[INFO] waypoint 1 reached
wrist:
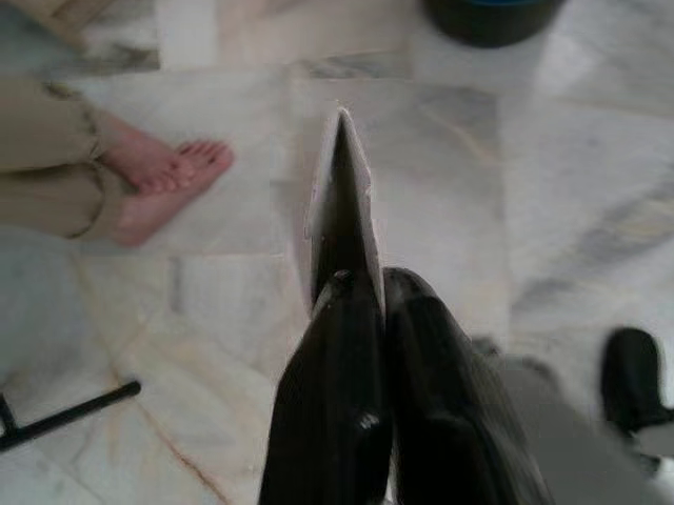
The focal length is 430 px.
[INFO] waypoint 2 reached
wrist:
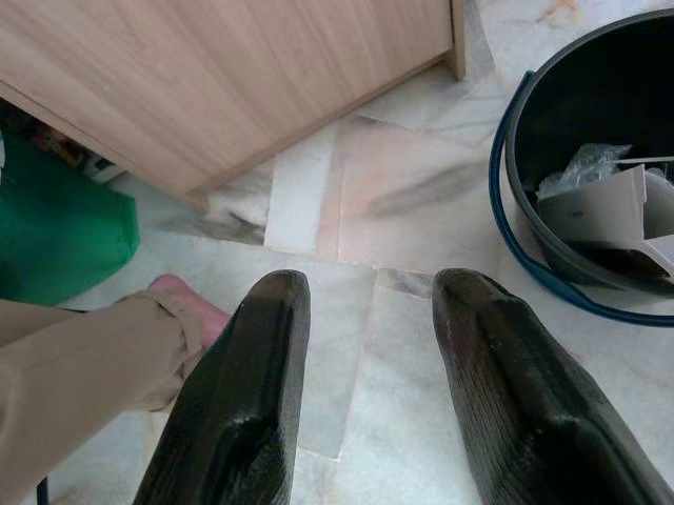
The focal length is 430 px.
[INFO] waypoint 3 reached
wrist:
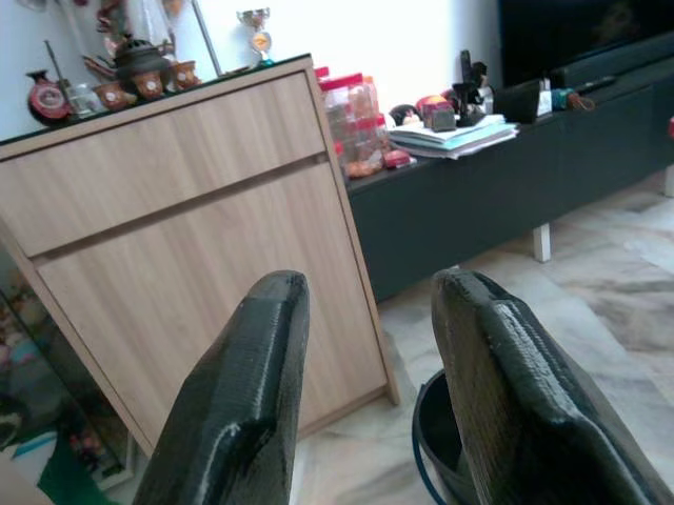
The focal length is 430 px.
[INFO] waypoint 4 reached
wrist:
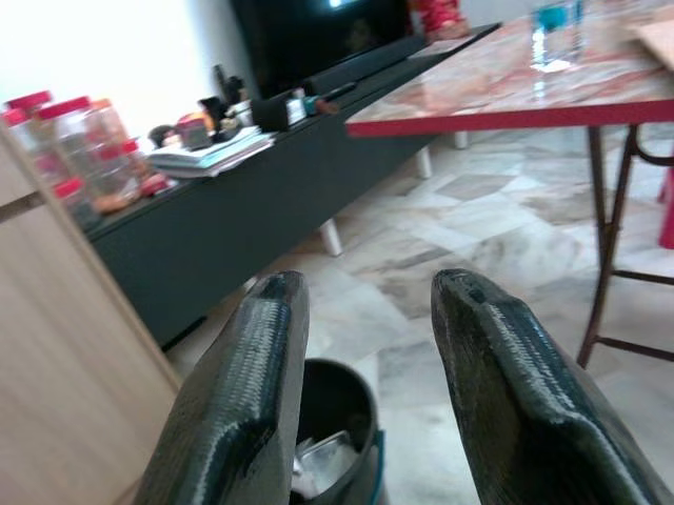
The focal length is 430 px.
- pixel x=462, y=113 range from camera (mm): 454
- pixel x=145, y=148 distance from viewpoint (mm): 1266
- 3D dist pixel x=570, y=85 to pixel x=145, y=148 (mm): 1167
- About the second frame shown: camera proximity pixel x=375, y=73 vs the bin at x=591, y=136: bin at x=591, y=136
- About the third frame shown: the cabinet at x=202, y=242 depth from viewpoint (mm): 840
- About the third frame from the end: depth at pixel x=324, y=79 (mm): 685
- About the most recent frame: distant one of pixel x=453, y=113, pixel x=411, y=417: pixel x=411, y=417
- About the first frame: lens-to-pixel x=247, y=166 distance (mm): 729
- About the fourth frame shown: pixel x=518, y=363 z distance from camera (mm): 62
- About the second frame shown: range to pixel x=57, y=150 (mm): 902
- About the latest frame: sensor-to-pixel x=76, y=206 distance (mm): 951
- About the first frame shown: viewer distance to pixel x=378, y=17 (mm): 744
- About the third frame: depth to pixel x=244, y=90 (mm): 778
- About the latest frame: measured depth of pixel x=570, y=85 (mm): 435
